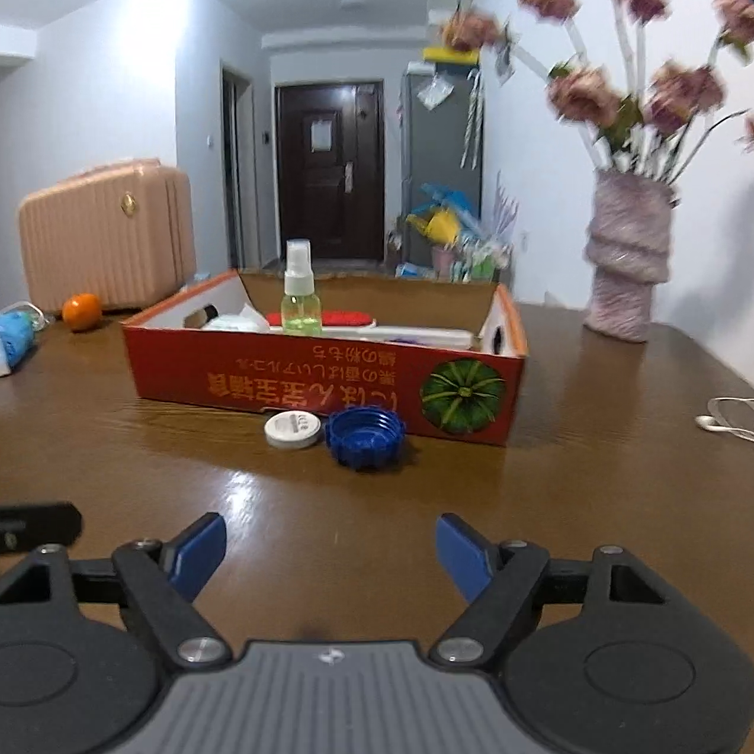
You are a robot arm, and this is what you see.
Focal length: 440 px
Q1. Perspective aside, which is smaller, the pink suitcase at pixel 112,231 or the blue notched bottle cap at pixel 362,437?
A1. The blue notched bottle cap.

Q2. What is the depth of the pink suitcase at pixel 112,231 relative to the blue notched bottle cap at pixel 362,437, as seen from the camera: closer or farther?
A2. Farther.

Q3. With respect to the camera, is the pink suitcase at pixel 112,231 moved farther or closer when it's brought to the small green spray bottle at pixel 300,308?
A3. Closer.

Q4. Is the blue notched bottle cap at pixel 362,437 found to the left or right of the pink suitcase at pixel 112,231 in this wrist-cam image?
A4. Right.

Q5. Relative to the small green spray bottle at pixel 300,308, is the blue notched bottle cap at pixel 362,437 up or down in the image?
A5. Down.

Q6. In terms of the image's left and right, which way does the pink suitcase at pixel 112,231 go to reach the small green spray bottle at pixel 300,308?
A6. Right.

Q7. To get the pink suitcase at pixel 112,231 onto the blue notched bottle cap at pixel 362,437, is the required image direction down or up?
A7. Down.

